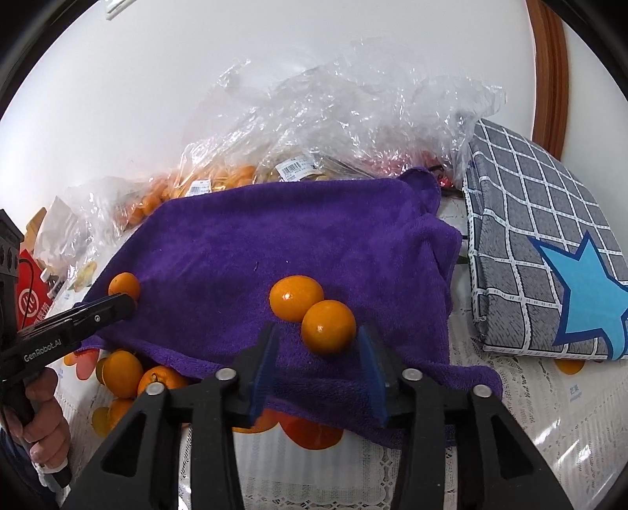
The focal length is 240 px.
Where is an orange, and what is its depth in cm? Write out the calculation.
Pixel: (293, 296)
Opposite edges: (275, 314), (312, 278)
Size in pixels = √((312 − 275)² + (314 − 278)²) = 52 px
Actual size ≈ 3.5 cm
Distance = focal length × actual size / size in pixels = 240 × 3.5 / 52 = 16.2 cm
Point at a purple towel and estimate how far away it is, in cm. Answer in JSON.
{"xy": [208, 257], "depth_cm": 23.4}
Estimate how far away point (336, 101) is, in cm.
26.9
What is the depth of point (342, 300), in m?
0.174
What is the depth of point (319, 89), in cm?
27.5
